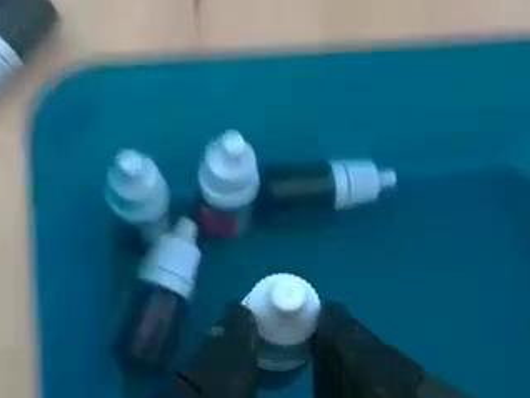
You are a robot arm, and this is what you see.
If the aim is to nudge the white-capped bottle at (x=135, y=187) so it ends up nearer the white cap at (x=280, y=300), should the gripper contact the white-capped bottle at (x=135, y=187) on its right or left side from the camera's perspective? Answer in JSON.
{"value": "left"}

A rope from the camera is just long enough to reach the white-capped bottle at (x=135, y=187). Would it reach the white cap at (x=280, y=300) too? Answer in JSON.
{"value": "yes"}

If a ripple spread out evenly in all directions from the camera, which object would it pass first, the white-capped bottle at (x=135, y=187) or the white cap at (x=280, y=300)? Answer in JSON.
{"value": "the white cap"}

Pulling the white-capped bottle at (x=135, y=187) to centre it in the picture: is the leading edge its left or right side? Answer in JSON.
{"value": "right"}

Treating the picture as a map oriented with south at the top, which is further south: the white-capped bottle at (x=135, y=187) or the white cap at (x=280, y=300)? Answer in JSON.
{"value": "the white-capped bottle"}

